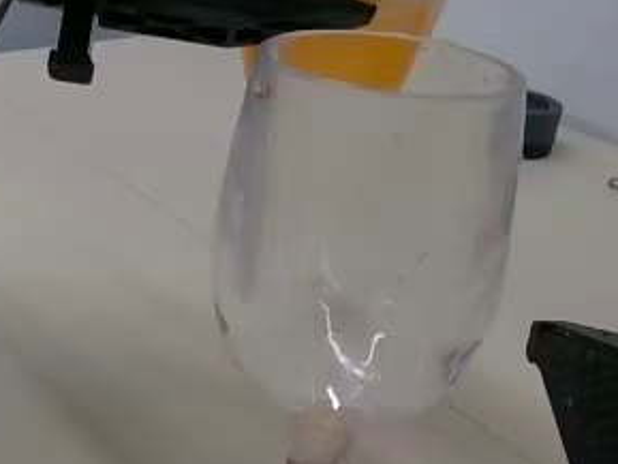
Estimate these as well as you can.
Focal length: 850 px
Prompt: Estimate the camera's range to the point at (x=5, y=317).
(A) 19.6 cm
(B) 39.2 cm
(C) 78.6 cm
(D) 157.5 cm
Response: B

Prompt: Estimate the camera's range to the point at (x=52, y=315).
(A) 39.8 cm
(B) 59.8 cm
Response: A

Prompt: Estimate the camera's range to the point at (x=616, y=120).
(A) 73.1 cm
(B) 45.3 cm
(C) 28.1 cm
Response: A

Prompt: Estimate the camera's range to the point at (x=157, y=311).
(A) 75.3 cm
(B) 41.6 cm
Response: B

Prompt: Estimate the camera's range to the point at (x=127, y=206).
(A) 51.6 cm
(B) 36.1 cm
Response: A

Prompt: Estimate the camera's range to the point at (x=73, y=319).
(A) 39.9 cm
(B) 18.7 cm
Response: A

